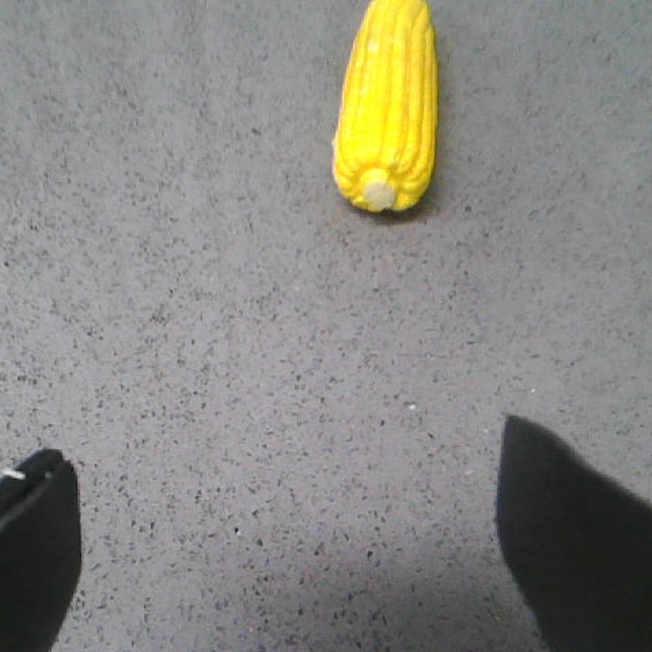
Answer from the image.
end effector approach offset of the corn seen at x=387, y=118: 237 mm
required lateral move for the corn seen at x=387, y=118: right
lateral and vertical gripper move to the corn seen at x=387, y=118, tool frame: 47 mm right, 44 mm up
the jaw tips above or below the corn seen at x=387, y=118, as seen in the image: below
